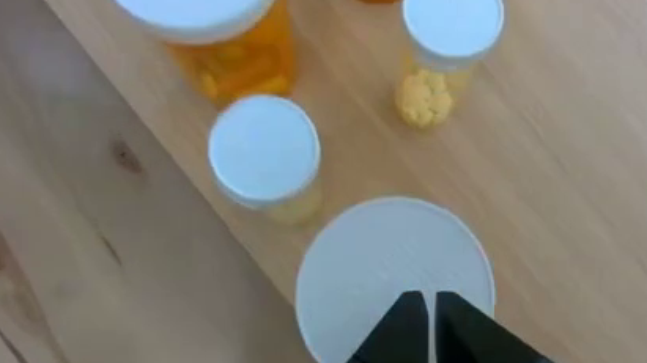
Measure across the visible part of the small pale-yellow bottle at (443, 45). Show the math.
Real size ≈ 2.0 cm
Edges: (411, 43), (491, 50)
Size in the image = √((491 - 411)² + (50 - 43)²) = 80 px
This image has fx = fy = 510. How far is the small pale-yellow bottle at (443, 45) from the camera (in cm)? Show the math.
Distance = focal length · real size / size in the image = 510 · 2.0 / 80 = 12.8 cm
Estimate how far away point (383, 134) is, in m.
0.19
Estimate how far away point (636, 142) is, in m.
0.20
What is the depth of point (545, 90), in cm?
19.5
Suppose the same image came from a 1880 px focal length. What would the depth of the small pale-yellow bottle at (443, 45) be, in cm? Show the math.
Distance = focal length · real size / size in the image = 1880 · 2.0 / 80 = 47.0 cm
